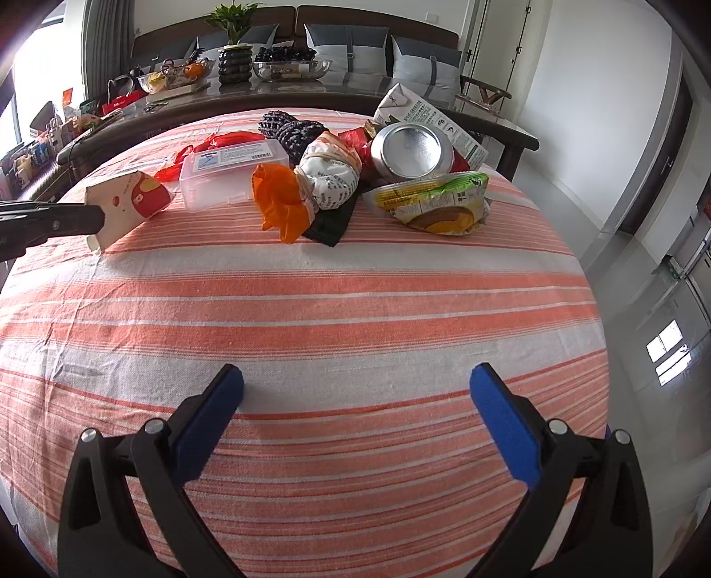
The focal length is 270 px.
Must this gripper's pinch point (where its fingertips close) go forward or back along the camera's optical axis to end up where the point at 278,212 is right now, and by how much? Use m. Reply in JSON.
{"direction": "forward", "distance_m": 0.022}

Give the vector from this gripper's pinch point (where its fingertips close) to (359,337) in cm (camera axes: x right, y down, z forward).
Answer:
(0.2, -1.5, 0.7)

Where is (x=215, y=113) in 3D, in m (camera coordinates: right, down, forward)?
(-0.273, -0.356, 0.401)

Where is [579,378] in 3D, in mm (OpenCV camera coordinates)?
(153, 57, 133)

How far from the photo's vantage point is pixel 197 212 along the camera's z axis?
0.616 ft

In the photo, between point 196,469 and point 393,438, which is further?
point 393,438

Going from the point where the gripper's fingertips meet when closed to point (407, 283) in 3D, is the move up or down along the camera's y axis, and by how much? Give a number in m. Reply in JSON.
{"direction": "up", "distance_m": 0.043}

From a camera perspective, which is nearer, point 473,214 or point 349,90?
point 473,214

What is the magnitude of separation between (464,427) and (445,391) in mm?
21

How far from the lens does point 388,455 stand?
0.10m

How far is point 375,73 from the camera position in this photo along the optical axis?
58.10 inches

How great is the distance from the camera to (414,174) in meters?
0.19

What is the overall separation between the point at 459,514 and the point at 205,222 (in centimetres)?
23.8

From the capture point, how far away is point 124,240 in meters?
0.16

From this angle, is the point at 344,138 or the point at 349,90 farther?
the point at 349,90

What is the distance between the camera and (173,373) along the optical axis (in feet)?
0.35

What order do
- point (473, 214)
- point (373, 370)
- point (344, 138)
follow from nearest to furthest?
point (373, 370) < point (473, 214) < point (344, 138)

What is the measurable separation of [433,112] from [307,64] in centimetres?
56.8

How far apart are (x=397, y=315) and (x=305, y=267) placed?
0.06 metres

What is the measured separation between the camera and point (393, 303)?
0.506 ft

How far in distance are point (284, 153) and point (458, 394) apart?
0.21m

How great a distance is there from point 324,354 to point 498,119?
2.788 ft

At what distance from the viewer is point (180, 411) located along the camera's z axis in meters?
0.07

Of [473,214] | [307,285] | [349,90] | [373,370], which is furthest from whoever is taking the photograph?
[349,90]

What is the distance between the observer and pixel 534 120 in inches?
74.79

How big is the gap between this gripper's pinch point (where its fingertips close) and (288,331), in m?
0.04

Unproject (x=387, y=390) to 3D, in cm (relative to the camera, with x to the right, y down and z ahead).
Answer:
(1.5, 4.4, 12.0)
